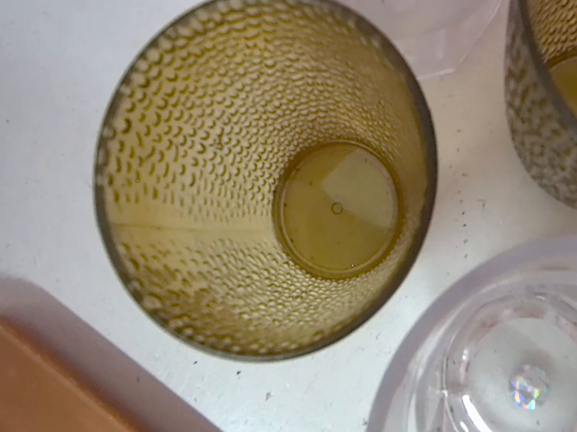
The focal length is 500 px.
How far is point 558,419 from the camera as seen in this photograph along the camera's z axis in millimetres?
150

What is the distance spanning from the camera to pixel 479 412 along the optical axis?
0.16 meters

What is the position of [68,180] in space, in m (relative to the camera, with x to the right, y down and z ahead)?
(-0.081, -0.013, 0.215)

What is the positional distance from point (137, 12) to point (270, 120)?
0.291ft

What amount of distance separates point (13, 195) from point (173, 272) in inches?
4.94

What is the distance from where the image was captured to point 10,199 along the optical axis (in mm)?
223

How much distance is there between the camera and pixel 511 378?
6.14 inches

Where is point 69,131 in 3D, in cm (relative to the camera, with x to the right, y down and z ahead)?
(-8.1, -3.1, 21.6)

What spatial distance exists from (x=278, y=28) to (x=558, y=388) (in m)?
0.13

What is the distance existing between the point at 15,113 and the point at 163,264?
13.5cm

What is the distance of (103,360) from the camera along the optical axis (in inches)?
8.09

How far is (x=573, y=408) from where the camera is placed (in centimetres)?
14.8

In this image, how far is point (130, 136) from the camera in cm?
12.0

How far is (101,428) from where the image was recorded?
0.20m

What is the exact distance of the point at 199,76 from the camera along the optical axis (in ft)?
0.41

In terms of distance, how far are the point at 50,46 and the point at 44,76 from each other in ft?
0.04

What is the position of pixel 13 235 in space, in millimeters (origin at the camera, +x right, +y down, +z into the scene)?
(-102, 7, 221)
